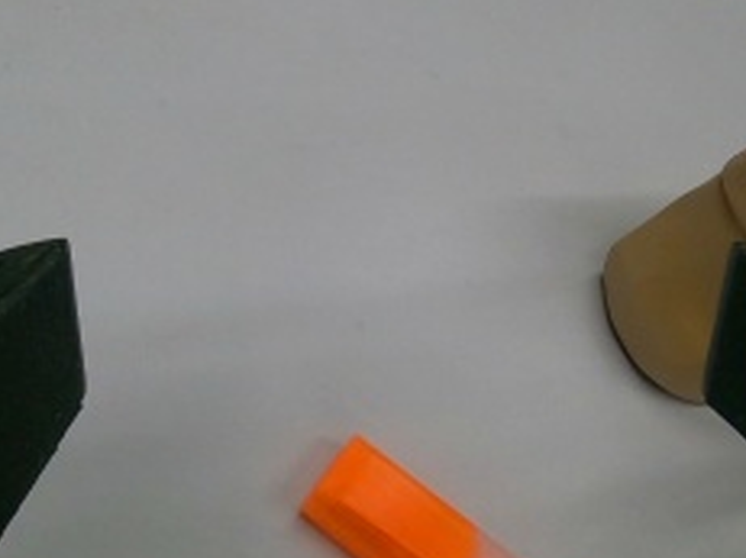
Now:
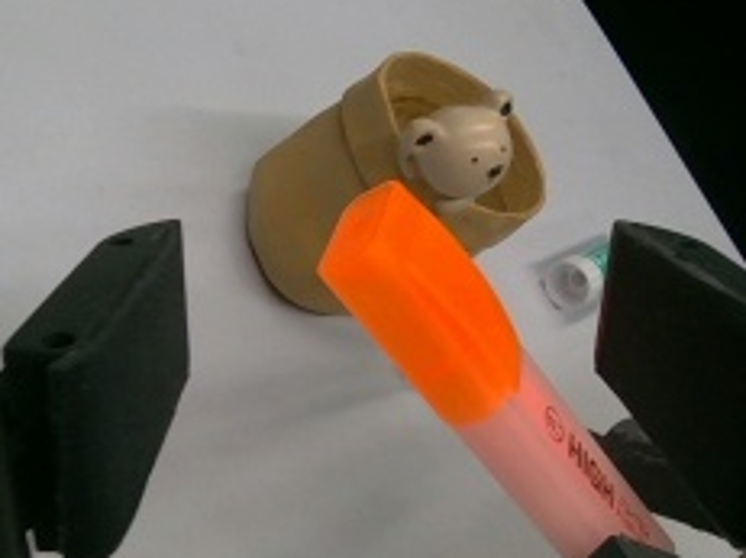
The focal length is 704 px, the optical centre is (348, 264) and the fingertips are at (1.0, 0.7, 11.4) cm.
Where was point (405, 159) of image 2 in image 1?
out of view
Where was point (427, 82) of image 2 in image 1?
out of view
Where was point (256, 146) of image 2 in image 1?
[610, 230]
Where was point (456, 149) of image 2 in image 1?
out of view
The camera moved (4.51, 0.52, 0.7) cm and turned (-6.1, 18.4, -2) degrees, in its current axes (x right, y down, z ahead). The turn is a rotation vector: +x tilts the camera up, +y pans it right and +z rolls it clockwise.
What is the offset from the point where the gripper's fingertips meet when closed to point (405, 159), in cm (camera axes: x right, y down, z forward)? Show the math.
In image 1: out of view, so can't triangulate
Depth by eye ≈ 20.3 cm
Right of the camera = (x − centre x) × depth ÷ focal length = (405 − 348) × 20.3 ÷ 704 = 1.6 cm
Down from the camera = (y − centre y) × depth ÷ focal length = (159 − 264) × 20.3 ÷ 704 = -3.0 cm
Offset = (right, down, depth) − fingertips = (1.6, -3.0, 20.3) − (1.0, 0.7, 11.4) = (0.6, -3.7, 8.9) cm
Would the fingertips close on that exact spot? no
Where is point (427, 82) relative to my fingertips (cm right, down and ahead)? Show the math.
In image 1: out of view, so can't triangulate
Depth by eye ≈ 25.3 cm
Right of the camera = (x − centre x) × depth ÷ focal length = (427 − 348) × 25.3 ÷ 704 = 2.8 cm
Down from the camera = (y − centre y) × depth ÷ focal length = (82 − 264) × 25.3 ÷ 704 = -6.5 cm
Offset = (right, down, depth) − fingertips = (2.8, -6.5, 25.3) − (1.0, 0.7, 11.4) = (1.8, -7.2, 13.9) cm
Would the fingertips close on that exact spot? no
